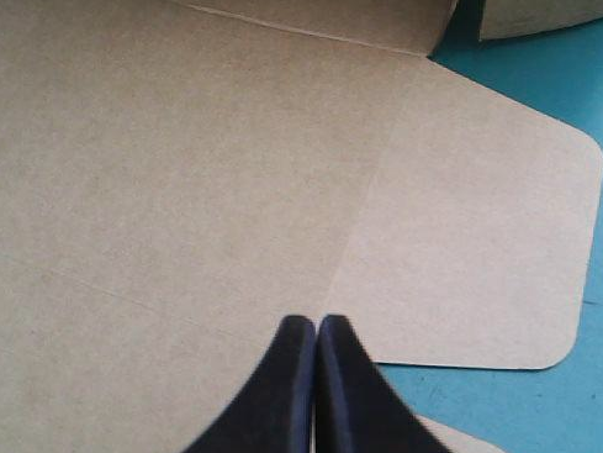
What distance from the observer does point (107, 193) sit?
30.3cm

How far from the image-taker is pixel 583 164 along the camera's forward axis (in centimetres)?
28.6

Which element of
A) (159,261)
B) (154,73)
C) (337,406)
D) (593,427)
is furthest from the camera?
(154,73)

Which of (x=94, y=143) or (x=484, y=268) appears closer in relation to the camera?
(x=484, y=268)

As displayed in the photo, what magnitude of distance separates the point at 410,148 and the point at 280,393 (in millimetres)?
226

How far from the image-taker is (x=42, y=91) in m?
0.343

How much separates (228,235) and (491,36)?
0.585 feet

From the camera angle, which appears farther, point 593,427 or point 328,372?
point 593,427

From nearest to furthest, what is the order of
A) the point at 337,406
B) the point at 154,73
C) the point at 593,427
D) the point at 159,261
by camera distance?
the point at 337,406
the point at 593,427
the point at 159,261
the point at 154,73

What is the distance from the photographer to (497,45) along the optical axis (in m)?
0.329

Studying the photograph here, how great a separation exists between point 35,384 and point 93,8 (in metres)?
0.233

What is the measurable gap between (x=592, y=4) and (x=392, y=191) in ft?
0.498

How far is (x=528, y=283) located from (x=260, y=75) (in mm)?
176

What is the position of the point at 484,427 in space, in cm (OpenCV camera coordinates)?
(6.8, 7.5, 23.3)

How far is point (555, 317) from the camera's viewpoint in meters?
0.251

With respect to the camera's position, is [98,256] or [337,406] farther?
[98,256]

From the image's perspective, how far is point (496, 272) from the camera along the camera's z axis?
263 millimetres

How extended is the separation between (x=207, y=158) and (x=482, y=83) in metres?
0.148

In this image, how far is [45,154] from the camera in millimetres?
320

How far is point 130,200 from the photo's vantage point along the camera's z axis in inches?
11.81

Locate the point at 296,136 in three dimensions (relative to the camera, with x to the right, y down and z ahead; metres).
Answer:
(-0.003, -0.046, 0.310)

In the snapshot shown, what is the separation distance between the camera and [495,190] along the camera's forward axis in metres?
0.283

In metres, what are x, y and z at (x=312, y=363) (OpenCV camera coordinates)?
(0.002, 0.022, 0.099)
